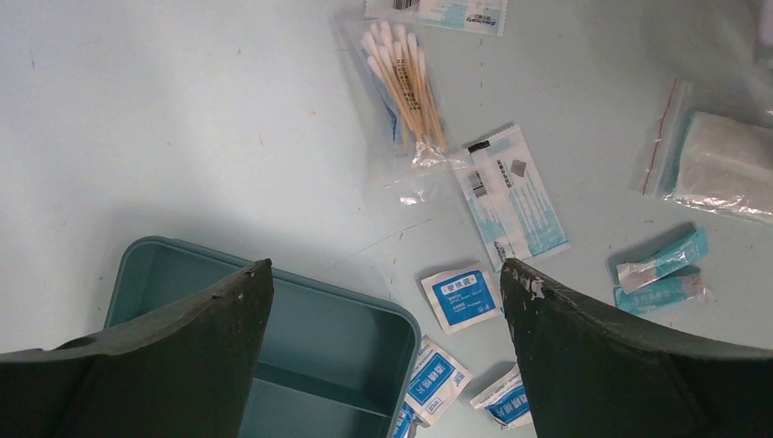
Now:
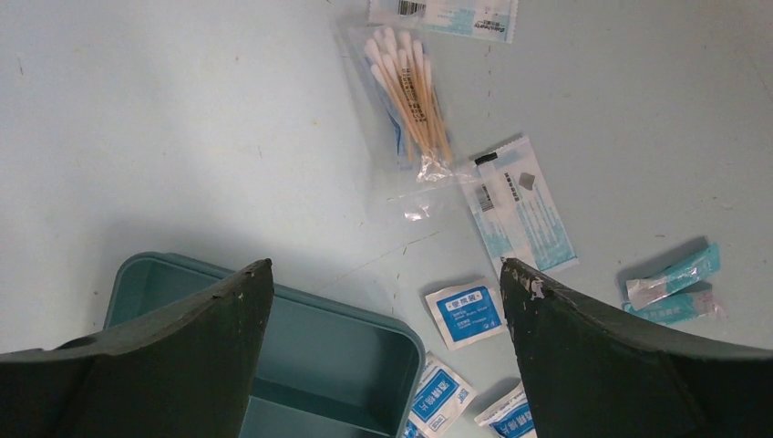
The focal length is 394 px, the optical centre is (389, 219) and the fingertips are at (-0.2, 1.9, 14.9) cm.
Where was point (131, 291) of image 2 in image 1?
[136, 274]
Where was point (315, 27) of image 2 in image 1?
[315, 23]
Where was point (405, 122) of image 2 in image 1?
[400, 110]
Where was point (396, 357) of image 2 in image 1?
[393, 340]
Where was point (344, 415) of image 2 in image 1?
[343, 397]
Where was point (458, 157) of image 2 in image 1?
[452, 145]
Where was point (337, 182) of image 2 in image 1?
[335, 168]
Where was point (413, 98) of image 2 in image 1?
[407, 87]
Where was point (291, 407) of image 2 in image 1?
[293, 389]
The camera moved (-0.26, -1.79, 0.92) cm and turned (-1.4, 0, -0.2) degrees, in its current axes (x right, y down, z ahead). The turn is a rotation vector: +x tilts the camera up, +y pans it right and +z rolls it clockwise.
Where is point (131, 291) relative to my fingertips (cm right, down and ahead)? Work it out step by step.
Match in image 1: (136, 274)
Lens distortion: small
Corrected for the turn = (136, 274) rotated by (1.4, 0, 0.2) degrees = (137, 263)
Disparity in y = 263 - 291 = -28 px
Pixels from centre = 263 - 219 = 44 px
Depth = (focal length · move down - pixels from centre · move ahead) / disparity = (394 · (-1.79) - 44 · 0.92) / (-28) = (-705.26 - 40.48) / (-28) = -745.74 / (-28) = 26.6 cm
Right of the camera ≈ -17.6 cm
Down from the camera ≈ 4.9 cm
From the fingertips = (right, down, depth) - fingertips = (-17.6, 4.9, 26.6) - (-0.2, 1.9, 14.9) = (-17.4, 3.0, 11.7) cm
Between the fingers? no
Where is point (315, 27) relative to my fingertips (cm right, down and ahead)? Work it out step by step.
Match in image 1: (315, 23)
Lens distortion: small, but the parallax is too slight for a reliable depth
Depth ≈ 27.6 cm
Right of the camera = (x - centre x) · depth / focal length = (315 - 389) · 27.6 / 394 = -5.2 cm
Down from the camera = (y - centre y) · depth / focal length = (27 - 219) · 27.6 / 394 = -13.4 cm
From the fingertips = (right, down, depth) - fingertips = (-5.2, -13.4, 27.6) - (-0.2, 1.9, 14.9) = (-5.0, -15.3, 12.7) cm
Between the fingers? no
